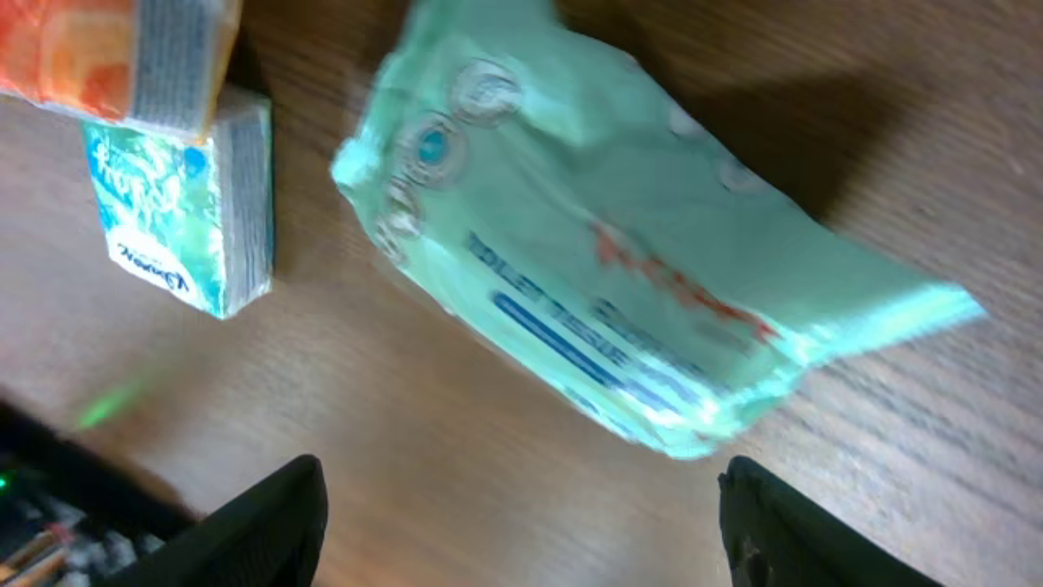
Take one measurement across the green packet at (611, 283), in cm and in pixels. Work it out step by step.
True size ≈ 6.5 cm
Opposite edges: (544, 380), (713, 138)
Apparent size = √((713 - 544)² + (380 - 138)²) = 295 px
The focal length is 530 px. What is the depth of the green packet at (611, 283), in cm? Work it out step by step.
Distance from the camera = focal length × true size / apparent size = 530 × 6.5 / 295 = 11.7 cm
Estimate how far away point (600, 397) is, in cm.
11.4
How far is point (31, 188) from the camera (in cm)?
22.9
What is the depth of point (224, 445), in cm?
28.9
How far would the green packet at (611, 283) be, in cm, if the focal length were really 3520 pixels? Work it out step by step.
Distance from the camera = focal length × true size / apparent size = 3520 × 6.5 / 295 = 77.6 cm
